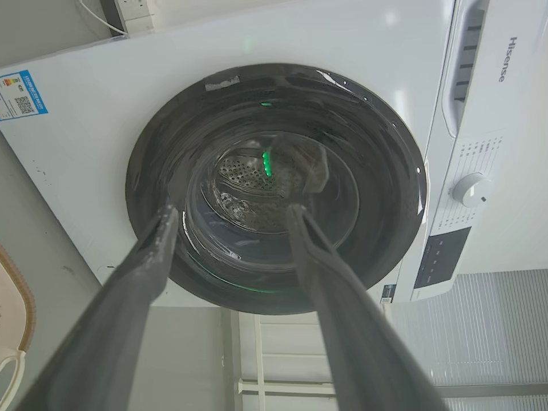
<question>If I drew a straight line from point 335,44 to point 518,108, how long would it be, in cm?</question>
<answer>30.4 centimeters</answer>
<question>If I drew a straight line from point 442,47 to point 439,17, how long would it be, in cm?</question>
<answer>3.6 centimeters</answer>
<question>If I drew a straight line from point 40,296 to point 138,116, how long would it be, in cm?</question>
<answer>45.5 centimeters</answer>
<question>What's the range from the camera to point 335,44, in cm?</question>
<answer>35.7 centimeters</answer>
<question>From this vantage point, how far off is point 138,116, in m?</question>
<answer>0.415 meters</answer>
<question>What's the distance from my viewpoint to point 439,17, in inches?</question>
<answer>13.8 inches</answer>
